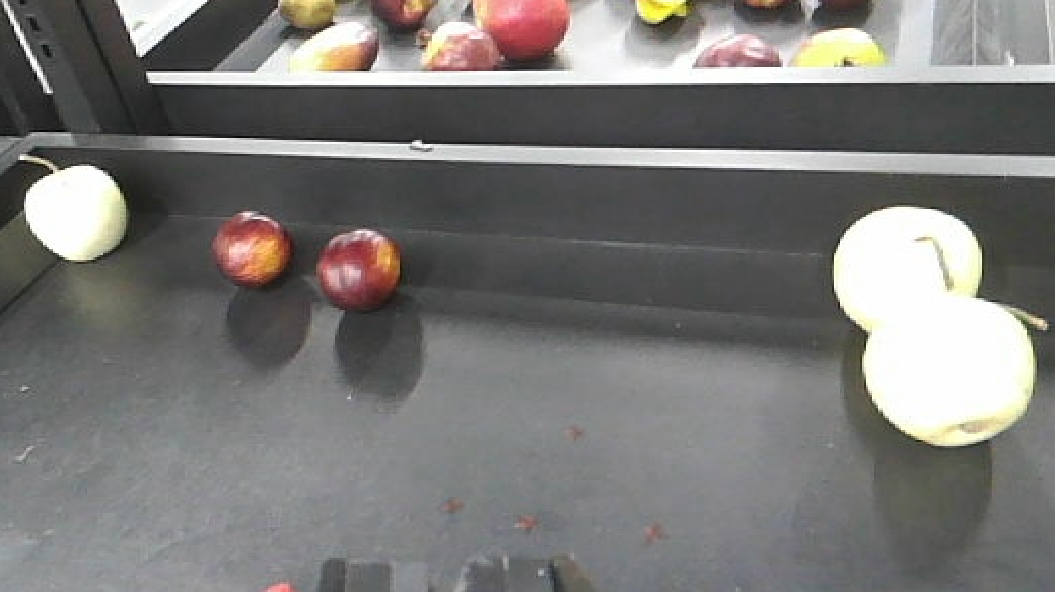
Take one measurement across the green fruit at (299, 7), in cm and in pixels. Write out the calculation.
Real span ≈ 6.9 cm
Edges: (278, 7), (335, 7)
Apparent span = 335 - 278 = 57 px
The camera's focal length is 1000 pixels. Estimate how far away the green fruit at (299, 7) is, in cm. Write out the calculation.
Depth = focal length * real span / apparent span = 1000 * 6.9 / 57 = 121.1 cm
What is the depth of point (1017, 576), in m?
0.51
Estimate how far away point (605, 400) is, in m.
0.66
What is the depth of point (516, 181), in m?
0.79
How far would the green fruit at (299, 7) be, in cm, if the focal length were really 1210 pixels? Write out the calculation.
Depth = focal length * real span / apparent span = 1210 * 6.9 / 57 = 146.5 cm
